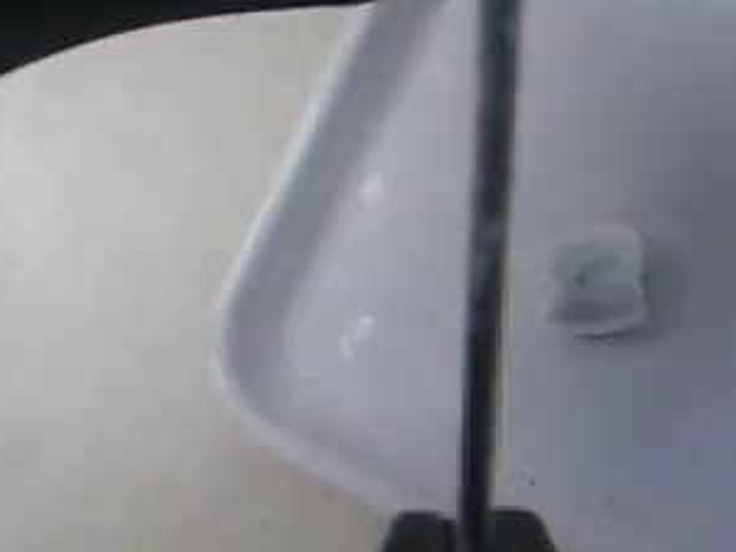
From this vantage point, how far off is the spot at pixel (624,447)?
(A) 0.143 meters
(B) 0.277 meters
(B) 0.277 meters
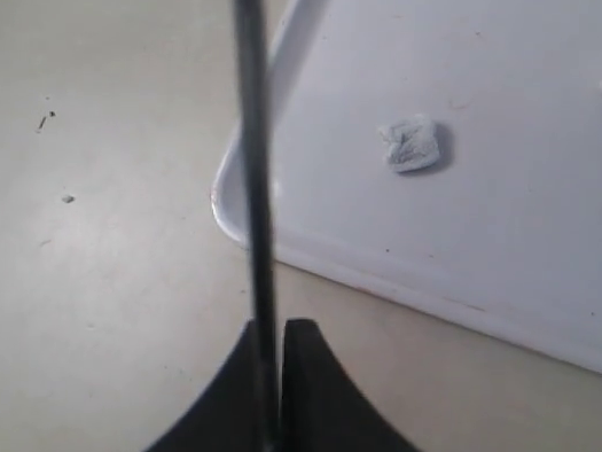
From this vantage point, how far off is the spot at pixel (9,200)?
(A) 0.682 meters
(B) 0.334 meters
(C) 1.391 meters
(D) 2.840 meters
(B) 0.334 meters
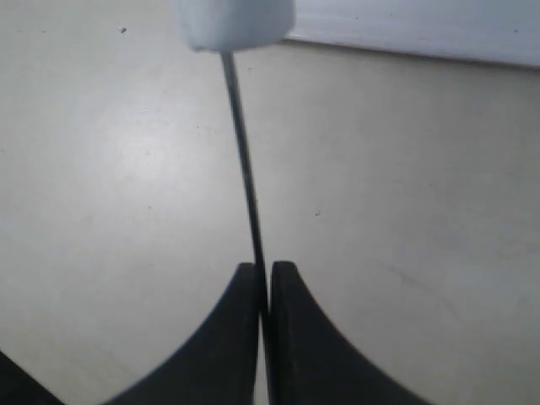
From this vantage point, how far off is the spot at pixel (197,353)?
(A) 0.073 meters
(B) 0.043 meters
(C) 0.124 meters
(A) 0.073 meters
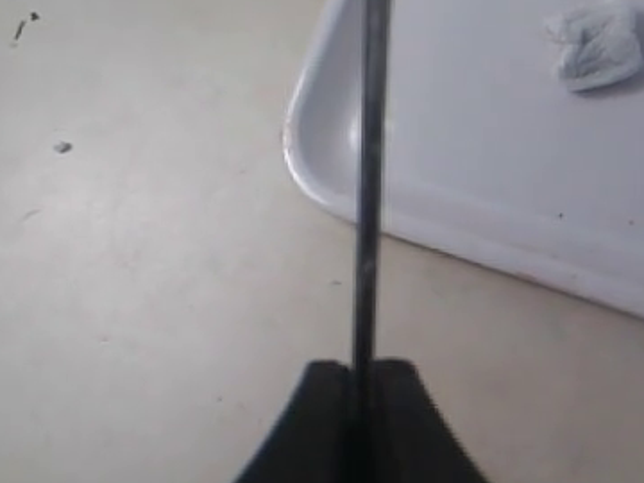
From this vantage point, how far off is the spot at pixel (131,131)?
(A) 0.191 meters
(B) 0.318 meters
(B) 0.318 meters
